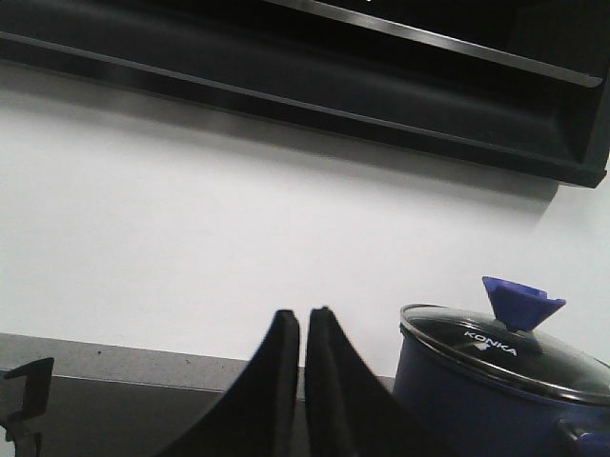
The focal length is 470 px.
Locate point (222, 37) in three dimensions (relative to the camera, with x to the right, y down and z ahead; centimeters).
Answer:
(-9.2, -19.1, 52.3)

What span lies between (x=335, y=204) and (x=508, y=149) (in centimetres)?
21.9

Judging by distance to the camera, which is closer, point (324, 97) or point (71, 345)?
point (324, 97)

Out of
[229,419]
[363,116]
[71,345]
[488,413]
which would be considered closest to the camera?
[229,419]

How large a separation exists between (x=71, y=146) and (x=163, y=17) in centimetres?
17.8

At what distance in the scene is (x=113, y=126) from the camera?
1.785 ft

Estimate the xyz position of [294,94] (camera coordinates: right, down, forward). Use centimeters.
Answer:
(-1.2, -12.7, 52.0)

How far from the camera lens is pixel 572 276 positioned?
68.2 centimetres

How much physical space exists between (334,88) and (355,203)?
6.01 inches

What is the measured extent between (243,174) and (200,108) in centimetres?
9.3

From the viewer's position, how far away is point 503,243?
0.66 meters

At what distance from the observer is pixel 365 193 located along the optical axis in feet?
2.01

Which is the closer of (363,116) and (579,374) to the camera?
(579,374)

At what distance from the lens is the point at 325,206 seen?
603 mm

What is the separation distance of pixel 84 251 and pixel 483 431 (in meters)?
0.46

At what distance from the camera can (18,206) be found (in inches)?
21.17

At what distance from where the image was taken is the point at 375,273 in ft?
2.06

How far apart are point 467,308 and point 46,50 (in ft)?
1.94

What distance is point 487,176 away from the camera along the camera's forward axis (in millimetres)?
643

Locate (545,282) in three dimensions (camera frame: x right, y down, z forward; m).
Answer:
(0.342, 0.103, 0.675)

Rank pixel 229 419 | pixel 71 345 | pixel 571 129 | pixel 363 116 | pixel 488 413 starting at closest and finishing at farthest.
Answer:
pixel 229 419, pixel 488 413, pixel 363 116, pixel 71 345, pixel 571 129

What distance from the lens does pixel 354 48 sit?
0.56 metres

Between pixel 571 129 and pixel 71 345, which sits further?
pixel 571 129
